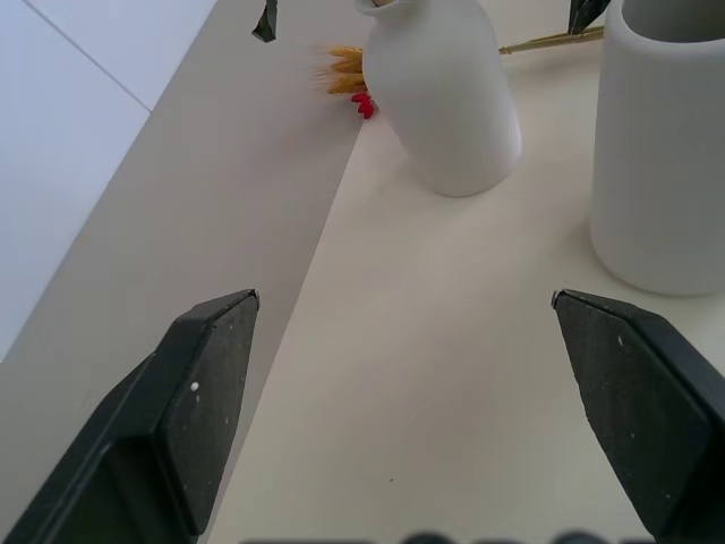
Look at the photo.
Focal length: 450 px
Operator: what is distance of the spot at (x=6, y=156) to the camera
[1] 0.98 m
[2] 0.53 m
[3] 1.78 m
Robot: [2]
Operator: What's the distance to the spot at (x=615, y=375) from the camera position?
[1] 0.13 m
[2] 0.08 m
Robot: [2]
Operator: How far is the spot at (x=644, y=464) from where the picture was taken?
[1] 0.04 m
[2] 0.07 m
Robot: [2]
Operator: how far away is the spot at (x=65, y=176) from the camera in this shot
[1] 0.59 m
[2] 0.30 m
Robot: [1]
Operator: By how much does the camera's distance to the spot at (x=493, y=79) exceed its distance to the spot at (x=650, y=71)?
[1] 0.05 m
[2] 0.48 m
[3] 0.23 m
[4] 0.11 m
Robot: [4]
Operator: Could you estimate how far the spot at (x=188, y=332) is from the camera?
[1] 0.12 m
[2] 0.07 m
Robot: [2]
